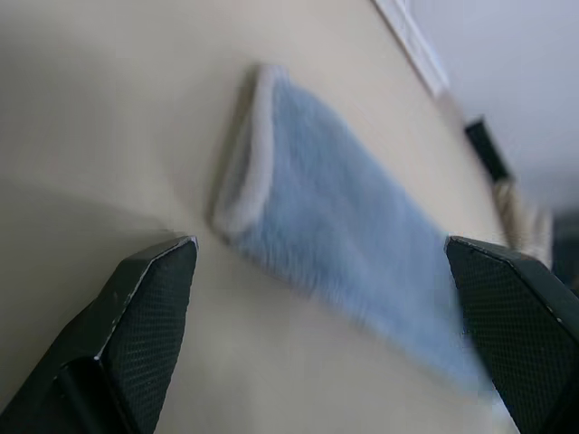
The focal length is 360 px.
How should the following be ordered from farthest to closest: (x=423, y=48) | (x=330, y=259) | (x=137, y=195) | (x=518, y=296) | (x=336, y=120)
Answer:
1. (x=423, y=48)
2. (x=336, y=120)
3. (x=330, y=259)
4. (x=137, y=195)
5. (x=518, y=296)

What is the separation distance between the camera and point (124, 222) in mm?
87

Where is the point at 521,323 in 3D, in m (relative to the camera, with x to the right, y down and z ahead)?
(0.045, 0.020, 0.068)

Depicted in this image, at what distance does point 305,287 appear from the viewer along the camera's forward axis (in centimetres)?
12.3

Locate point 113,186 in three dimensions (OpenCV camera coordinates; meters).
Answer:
(-0.044, -0.008, 0.088)

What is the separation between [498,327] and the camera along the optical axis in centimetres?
7.6

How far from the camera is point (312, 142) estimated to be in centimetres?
15.5

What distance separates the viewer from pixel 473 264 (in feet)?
0.28

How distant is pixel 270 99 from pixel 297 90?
2.6 centimetres

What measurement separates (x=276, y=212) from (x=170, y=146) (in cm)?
3.9

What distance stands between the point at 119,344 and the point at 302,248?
73mm

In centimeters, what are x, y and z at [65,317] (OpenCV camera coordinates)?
(-4.4, 2.0, 7.0)

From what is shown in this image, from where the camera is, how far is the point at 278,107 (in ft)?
0.46

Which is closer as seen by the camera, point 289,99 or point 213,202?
point 213,202

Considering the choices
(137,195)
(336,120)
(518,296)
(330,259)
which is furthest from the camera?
(336,120)

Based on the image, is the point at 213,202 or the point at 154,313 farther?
the point at 213,202

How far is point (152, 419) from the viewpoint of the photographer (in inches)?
2.71

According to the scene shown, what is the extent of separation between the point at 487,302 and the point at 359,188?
0.340ft

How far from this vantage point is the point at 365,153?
204 mm

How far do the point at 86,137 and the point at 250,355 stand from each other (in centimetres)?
7.2

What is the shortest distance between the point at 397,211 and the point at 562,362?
0.499 feet

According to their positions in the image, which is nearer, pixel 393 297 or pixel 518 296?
pixel 518 296

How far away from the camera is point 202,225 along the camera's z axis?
0.342ft
